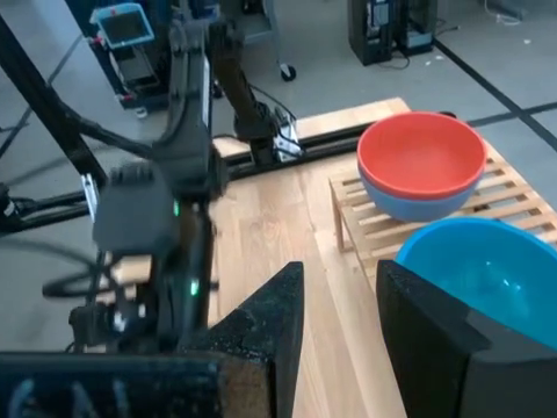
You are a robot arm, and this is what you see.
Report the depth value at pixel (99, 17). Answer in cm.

238.2 centimeters.

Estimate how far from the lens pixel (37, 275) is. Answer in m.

Its depth is about 1.976 meters.

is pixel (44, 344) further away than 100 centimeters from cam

yep

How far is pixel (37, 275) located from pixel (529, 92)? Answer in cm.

My estimate is 307.5 centimeters.

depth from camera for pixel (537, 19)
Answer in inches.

Approximately 117.6 inches.

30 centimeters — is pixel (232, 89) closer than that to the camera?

nope

